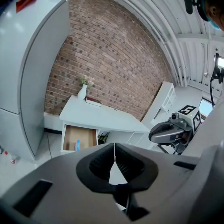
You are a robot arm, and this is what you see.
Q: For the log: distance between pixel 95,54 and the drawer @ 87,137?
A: About 1113 millimetres.
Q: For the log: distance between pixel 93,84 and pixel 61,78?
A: About 479 millimetres.
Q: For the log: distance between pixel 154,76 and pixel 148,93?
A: About 484 millimetres.
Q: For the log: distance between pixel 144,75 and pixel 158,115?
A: About 1767 millimetres.
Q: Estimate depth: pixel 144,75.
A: About 1276 millimetres.
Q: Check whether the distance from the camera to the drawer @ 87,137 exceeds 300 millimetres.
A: Yep.
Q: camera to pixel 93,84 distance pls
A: About 981 millimetres.
